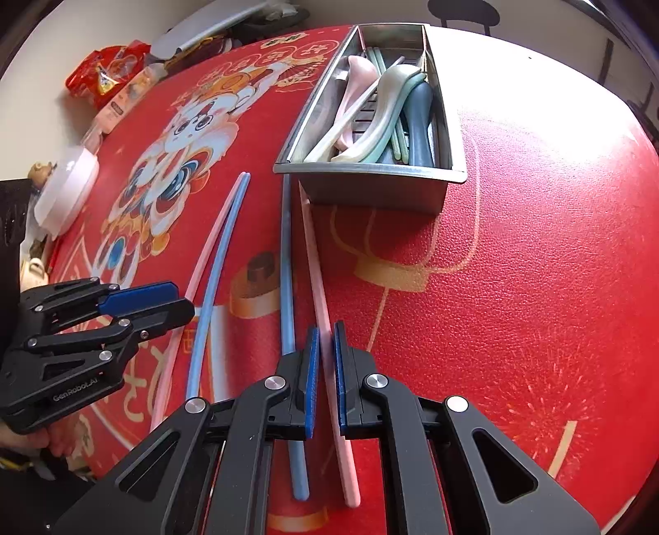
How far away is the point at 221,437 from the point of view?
0.062 m

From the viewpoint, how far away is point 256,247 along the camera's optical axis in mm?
161

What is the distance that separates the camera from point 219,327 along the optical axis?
14.8 centimetres

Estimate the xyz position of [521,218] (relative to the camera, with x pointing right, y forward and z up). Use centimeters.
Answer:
(12.2, 12.1, 3.4)

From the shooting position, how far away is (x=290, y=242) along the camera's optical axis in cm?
15.5

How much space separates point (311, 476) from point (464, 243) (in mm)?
152

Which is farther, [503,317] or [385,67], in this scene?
[385,67]

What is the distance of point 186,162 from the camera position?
0.750 feet

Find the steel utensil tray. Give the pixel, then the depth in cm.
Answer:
(370, 191), 13.1 cm

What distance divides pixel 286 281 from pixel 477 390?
0.119m

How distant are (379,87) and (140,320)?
0.764ft

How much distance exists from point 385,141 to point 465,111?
9.3 centimetres

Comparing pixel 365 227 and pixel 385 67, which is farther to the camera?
pixel 385 67

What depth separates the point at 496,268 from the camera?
11.7 cm

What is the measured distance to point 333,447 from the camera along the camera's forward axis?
0.352 ft

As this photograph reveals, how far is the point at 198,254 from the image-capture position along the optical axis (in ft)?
0.570

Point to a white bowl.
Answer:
(66, 189)

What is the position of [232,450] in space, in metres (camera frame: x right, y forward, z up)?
(-0.023, 0.049, -0.044)

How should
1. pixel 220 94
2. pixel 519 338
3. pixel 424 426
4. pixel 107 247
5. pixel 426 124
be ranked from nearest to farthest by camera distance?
1. pixel 424 426
2. pixel 519 338
3. pixel 426 124
4. pixel 107 247
5. pixel 220 94
